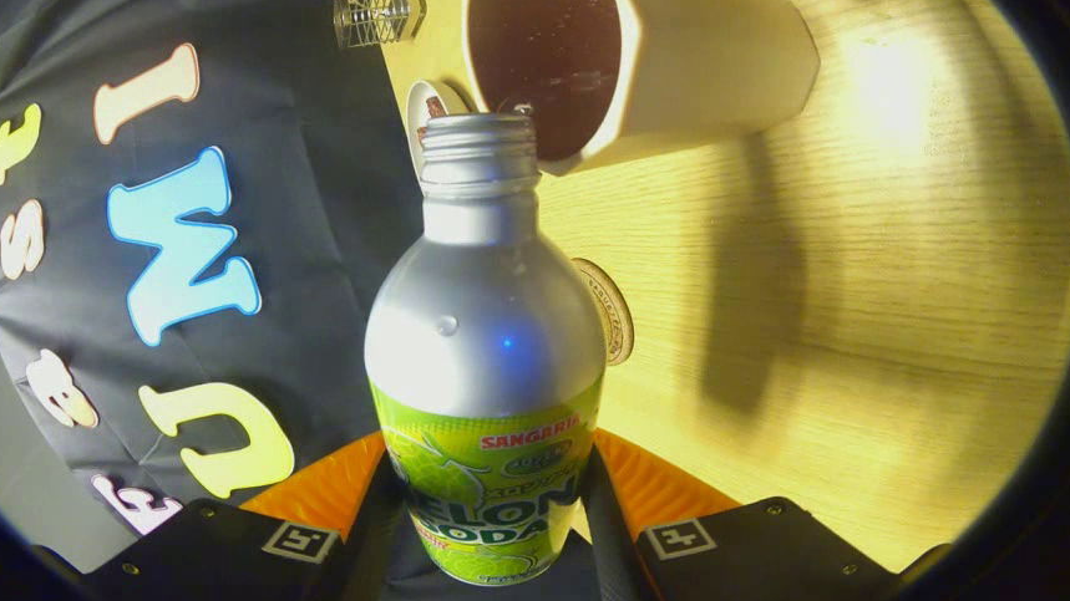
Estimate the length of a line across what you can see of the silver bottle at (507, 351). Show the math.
Actual span: about 5.9 cm
Endpoints: (370, 316), (602, 376)
Span in pixels = sqrt((602 - 370)^2 + (376 - 316)^2) = 240 px
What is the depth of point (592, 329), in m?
0.10
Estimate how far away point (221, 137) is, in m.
0.60
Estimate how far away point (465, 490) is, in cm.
9.5
